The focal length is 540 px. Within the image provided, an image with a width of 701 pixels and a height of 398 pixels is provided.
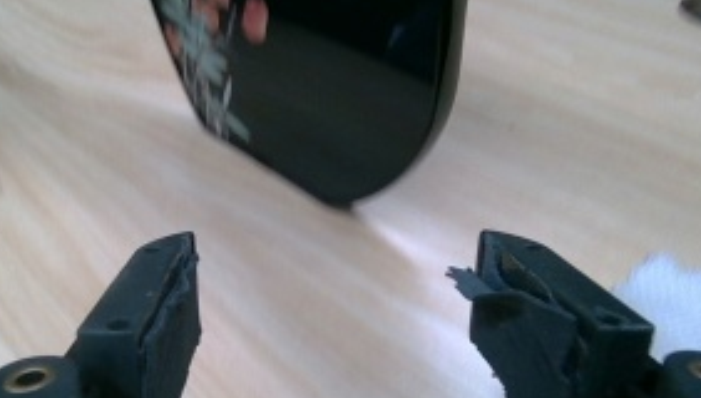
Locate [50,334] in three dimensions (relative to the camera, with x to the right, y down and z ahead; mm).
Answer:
(-130, 58, 217)

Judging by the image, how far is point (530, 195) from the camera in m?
0.27

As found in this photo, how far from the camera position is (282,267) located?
0.24m

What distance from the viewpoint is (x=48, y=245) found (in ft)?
0.82

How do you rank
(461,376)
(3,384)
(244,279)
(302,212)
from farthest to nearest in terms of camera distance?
1. (302,212)
2. (244,279)
3. (461,376)
4. (3,384)

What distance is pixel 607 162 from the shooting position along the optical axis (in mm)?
282

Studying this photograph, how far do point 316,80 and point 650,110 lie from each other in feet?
0.63

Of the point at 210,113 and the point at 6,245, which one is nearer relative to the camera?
the point at 6,245

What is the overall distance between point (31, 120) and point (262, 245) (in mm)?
188

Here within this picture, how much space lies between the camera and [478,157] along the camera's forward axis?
286 mm

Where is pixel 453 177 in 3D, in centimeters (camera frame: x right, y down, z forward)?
(5.0, -1.0, 27.7)

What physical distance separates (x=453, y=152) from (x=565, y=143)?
0.06m

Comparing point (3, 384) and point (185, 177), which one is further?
point (185, 177)

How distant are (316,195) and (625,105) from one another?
17.6 centimetres

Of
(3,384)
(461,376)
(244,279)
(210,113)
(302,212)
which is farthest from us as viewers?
(210,113)

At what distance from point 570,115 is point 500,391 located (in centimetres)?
16.9

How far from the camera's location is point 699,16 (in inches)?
14.59

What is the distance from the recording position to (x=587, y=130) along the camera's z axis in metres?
0.30

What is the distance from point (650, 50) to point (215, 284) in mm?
289

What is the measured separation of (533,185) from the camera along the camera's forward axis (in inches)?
10.73

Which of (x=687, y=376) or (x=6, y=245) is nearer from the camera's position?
(x=687, y=376)

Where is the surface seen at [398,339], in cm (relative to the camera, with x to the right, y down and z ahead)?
(1.9, 5.6, 21.5)

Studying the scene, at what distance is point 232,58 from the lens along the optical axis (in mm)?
254
